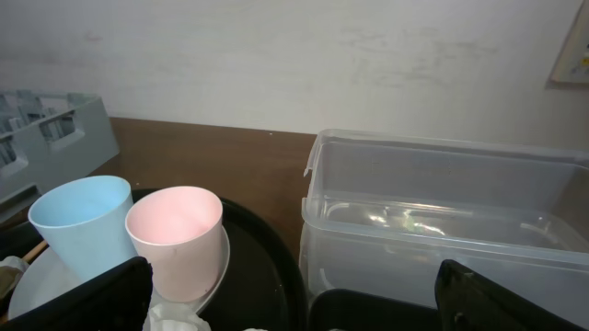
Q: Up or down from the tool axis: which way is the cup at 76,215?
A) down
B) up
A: A
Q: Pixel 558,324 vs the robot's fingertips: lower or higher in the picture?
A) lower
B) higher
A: A
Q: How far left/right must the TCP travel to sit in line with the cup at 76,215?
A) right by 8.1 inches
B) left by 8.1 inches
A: B
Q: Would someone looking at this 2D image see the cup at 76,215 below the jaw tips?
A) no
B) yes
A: A
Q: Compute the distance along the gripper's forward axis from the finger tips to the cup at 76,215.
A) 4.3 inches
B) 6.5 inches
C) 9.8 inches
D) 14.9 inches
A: B
